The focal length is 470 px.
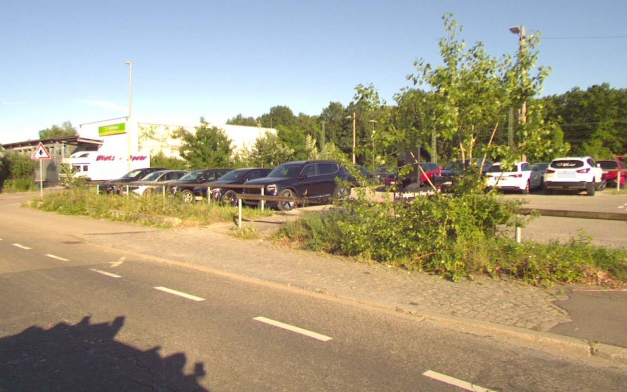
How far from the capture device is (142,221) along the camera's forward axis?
44.1 feet

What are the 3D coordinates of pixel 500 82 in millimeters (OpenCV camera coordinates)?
(3125, -1855, 7995)

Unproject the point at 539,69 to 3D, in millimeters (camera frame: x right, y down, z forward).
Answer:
(3366, -1847, 7131)

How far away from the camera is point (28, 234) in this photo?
13.8m

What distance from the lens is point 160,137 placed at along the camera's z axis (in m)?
57.9

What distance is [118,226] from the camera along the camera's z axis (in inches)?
553

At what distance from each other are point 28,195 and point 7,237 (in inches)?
1233

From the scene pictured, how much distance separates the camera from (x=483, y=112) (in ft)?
24.2

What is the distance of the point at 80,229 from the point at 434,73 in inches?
457

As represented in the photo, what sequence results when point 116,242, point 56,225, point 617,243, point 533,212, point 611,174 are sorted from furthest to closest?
point 611,174 → point 56,225 → point 116,242 → point 617,243 → point 533,212

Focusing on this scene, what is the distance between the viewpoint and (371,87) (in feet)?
26.2

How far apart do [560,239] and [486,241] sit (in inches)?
102

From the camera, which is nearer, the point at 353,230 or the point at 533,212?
the point at 533,212

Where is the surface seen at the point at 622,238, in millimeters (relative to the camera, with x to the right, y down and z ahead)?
(5793, 764, 9352)

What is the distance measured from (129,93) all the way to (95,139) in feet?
118

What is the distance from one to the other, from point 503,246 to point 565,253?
2.79 feet

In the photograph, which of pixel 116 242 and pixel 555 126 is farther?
pixel 116 242

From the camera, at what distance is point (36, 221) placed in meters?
17.1

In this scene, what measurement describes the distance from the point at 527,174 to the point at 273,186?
39.9 feet

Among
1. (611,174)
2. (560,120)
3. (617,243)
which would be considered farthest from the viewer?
(611,174)

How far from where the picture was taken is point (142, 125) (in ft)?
184

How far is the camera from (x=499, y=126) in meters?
8.11

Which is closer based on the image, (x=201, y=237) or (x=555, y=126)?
(x=555, y=126)
